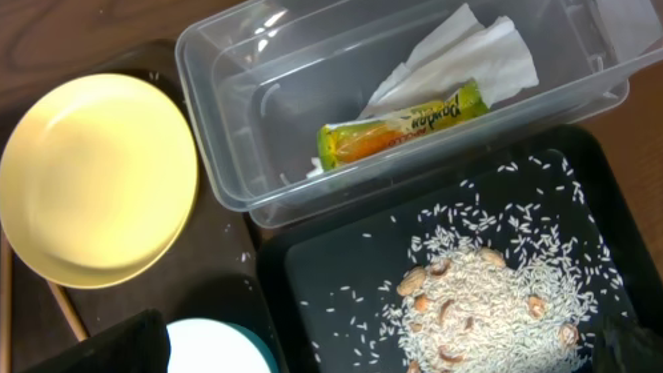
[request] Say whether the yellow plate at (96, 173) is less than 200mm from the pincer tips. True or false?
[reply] false
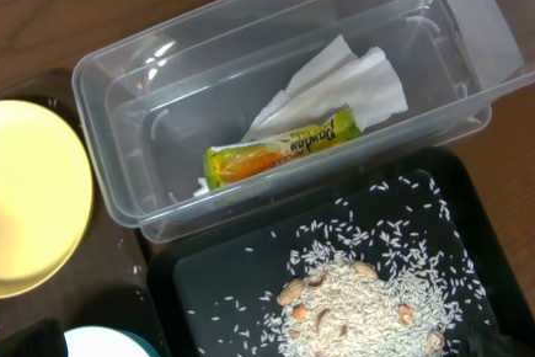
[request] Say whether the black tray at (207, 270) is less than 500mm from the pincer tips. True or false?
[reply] true
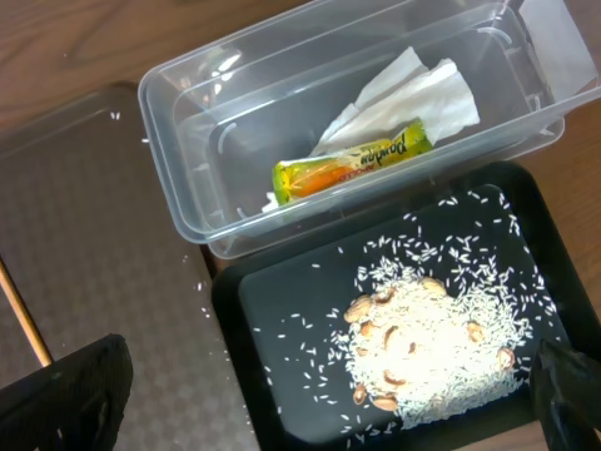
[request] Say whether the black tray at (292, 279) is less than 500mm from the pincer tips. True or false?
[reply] true
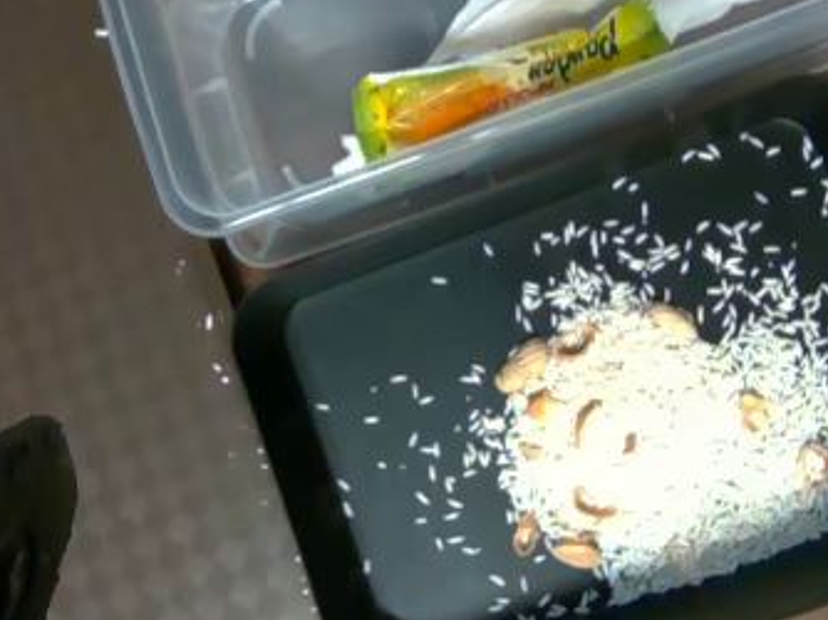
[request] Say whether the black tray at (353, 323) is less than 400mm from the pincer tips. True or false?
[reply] true
